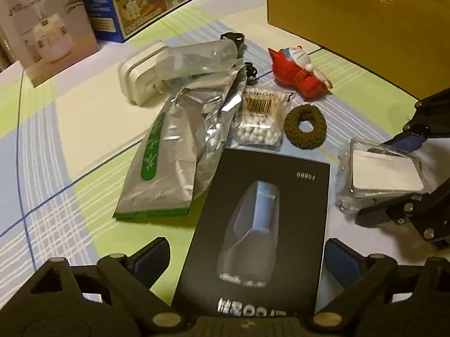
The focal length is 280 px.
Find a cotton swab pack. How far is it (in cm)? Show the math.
Position in the image: (261, 114)
Edges: (236, 115), (283, 122)
Size in the image = √((283 − 236)² + (122 − 115)²) = 48 px
Real size ≈ 4.5 cm
Distance = focal length × real size / size in the image = 280 × 4.5 / 48 = 26.2 cm
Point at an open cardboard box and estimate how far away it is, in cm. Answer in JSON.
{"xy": [376, 12], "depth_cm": 25.2}
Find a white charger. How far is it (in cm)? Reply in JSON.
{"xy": [144, 71], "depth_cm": 25.1}
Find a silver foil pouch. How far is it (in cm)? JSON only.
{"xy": [178, 151], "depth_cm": 20.6}
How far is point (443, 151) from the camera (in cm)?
24.6
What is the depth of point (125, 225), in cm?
21.4
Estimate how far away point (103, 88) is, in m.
0.32
